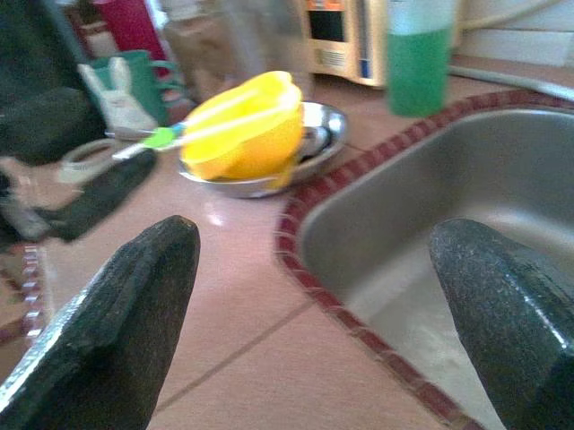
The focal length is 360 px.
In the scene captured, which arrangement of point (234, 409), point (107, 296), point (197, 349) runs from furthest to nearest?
point (197, 349) > point (234, 409) > point (107, 296)

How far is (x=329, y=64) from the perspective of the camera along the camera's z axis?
0.45 meters

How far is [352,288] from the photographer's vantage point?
0.37 metres

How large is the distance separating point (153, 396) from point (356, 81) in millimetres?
411

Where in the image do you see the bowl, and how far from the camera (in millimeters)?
[252, 130], 291 millimeters

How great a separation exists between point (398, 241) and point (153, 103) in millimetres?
334

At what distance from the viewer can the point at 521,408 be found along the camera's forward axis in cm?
6.7

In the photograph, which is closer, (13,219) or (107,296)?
(107,296)

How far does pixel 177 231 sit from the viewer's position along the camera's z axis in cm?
8.6

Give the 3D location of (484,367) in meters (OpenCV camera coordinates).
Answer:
(0.042, 0.034, 0.077)

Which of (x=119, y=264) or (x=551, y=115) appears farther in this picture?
(x=551, y=115)

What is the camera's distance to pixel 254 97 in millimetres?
346

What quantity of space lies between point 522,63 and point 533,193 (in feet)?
0.52

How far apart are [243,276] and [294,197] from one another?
0.294 ft

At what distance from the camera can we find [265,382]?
17.8 cm

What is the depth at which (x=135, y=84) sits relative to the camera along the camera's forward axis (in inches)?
16.49

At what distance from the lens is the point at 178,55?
45.8cm

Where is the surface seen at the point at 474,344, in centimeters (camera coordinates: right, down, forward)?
(4.2, 3.0, 8.0)
